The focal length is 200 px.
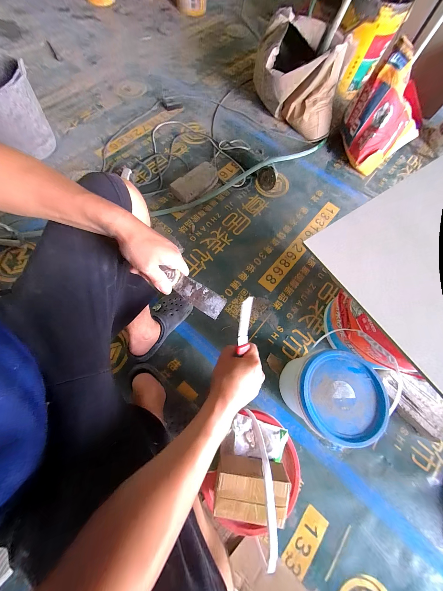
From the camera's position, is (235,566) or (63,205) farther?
(235,566)

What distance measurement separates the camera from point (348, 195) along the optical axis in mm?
930

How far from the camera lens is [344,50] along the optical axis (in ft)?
2.609

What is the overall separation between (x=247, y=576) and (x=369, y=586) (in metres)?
0.315

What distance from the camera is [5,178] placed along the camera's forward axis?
0.242m

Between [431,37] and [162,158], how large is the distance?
4.730 feet

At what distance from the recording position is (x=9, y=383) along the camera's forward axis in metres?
0.221

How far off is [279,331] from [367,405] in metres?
0.309

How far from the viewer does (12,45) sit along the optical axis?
1109 mm

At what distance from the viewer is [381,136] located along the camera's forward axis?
862mm

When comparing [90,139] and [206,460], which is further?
[90,139]

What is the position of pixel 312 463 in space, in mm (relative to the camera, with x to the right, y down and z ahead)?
(266, 494, 579)

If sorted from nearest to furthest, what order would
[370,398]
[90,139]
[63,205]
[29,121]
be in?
1. [63,205]
2. [370,398]
3. [29,121]
4. [90,139]

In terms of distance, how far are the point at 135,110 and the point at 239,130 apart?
1.848ft

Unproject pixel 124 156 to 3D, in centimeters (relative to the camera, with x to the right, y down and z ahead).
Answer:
(-45.6, -65.7, 93.0)

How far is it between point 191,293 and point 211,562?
352mm

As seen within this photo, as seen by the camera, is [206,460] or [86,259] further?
[86,259]

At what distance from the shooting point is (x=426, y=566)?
0.506 metres

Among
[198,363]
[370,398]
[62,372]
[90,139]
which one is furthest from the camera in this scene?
[90,139]

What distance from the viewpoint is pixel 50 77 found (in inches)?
43.44

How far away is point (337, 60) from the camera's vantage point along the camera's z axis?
0.814m

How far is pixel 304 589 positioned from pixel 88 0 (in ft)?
9.878

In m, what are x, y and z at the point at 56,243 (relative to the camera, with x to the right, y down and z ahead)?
(-0.267, -0.084, 0.319)
